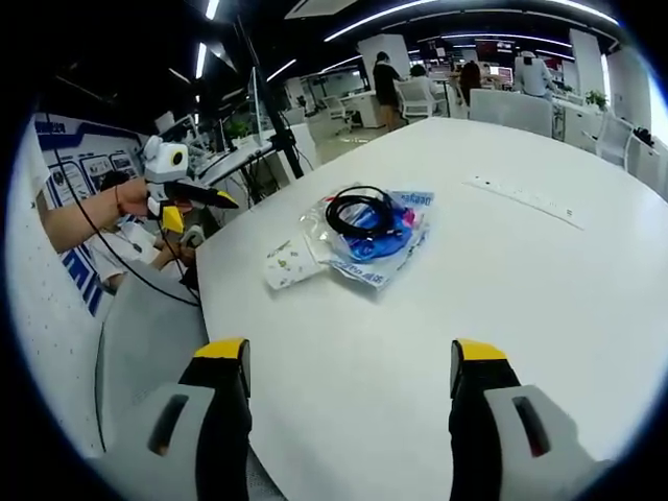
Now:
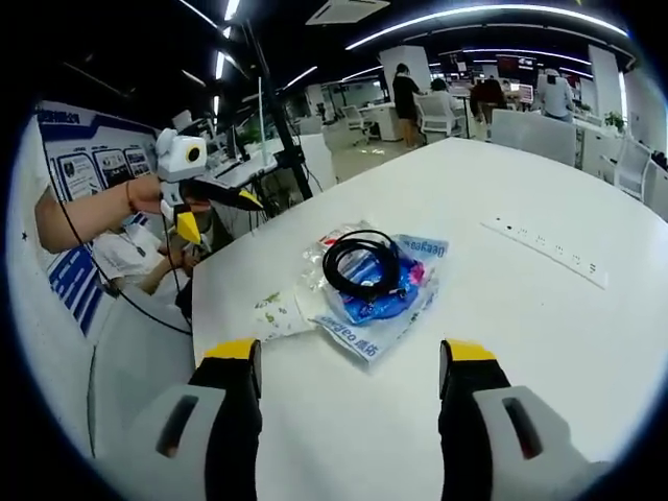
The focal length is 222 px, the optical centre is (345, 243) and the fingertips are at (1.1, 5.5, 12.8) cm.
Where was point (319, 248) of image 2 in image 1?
[321, 206]
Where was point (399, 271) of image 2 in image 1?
[393, 216]
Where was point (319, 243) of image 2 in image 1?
[320, 202]
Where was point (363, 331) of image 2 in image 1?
[368, 267]
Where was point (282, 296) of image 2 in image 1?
[293, 242]
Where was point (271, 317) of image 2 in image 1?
[284, 262]
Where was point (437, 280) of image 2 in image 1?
[428, 223]
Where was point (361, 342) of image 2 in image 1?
[367, 275]
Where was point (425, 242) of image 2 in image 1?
[413, 194]
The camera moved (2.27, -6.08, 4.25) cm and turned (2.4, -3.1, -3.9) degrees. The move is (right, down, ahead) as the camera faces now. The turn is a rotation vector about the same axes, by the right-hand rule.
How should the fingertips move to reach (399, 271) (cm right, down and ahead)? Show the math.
In image 1: (393, 216)
Lens distortion: small
Without the rotation = (393, 216) rotated by (-2.4, 3.1, 3.9) degrees = (407, 229)
Parallax in y = 229 - 271 = -42 px
Pixels from centre = 229 - 243 = -14 px
Depth = (focal length * move down - pixels from centre * move ahead) / parallax = (222 * (-6.08) - (-14) * 4.25) / (-42) = (-1349.76 - (-59.5)) / (-42) = -1290.26 / (-42) = 30.7 cm
Right of the camera ~ 7.7 cm
Down from the camera ~ 3.9 cm
Offset = (right, down, depth) - fingertips = (7.7, 3.9, 30.7) - (1.1, 5.5, 12.8) = (6.6, -1.6, 17.9) cm
Would closing now pinch that exact spot? no
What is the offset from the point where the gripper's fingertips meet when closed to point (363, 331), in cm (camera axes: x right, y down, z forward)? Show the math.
In image 1: (368, 267)
Lens distortion: too large to triangulate
Depth ~ 25.8 cm
Right of the camera ~ 2.3 cm
Down from the camera ~ 10.9 cm
Offset = (right, down, depth) - fingertips = (2.3, 10.9, 25.8) - (1.1, 5.5, 12.8) = (1.2, 5.4, 13.0) cm
Would closing now pinch that exact spot? no
